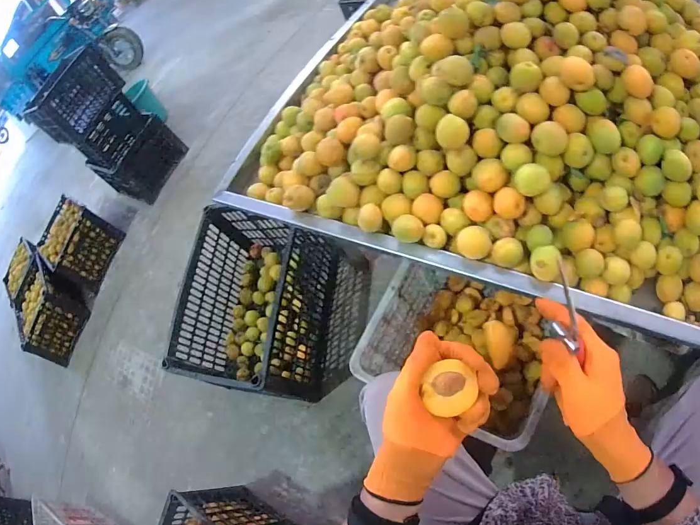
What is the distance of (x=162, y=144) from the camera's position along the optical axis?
5.003 ft

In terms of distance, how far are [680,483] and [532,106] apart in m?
0.497

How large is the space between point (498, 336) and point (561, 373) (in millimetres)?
104

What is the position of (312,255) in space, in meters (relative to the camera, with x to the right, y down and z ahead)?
(-0.100, -0.018, 1.043)

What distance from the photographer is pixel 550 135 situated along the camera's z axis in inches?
17.37

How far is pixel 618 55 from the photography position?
38.1cm

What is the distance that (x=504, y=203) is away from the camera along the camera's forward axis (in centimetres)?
48.8

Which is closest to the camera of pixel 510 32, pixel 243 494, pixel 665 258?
pixel 665 258

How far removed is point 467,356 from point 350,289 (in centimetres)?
76.2

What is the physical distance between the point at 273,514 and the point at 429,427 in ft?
2.653

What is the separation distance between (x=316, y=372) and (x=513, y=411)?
50.2 centimetres

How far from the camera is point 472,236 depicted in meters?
0.510

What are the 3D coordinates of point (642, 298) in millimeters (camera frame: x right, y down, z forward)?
(417, 52, 437)

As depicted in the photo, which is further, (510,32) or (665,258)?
(510,32)

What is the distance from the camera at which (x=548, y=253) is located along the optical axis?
454 millimetres

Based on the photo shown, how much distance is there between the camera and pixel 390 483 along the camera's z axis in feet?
0.981

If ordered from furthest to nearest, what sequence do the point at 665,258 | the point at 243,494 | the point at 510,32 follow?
1. the point at 243,494
2. the point at 510,32
3. the point at 665,258

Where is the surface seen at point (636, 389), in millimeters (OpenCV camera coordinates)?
(637, 295, 663)

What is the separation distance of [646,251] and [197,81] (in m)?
2.176

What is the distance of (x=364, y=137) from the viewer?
0.579 meters

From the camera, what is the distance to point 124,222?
158.6cm
